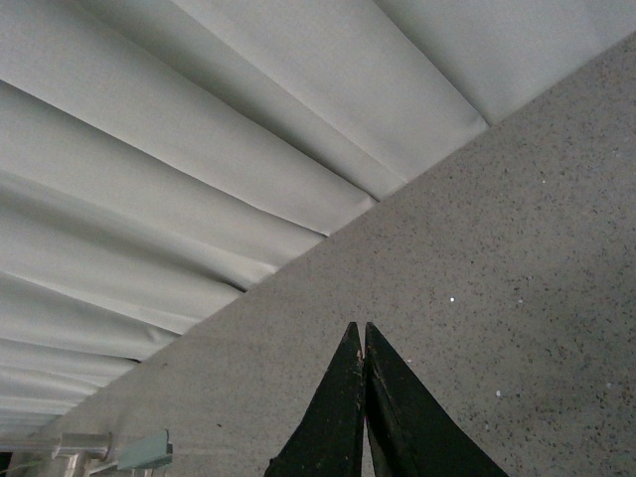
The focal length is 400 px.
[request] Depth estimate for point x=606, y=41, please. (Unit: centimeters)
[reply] 31 cm.
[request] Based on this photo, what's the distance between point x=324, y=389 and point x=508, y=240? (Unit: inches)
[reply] 12 in.
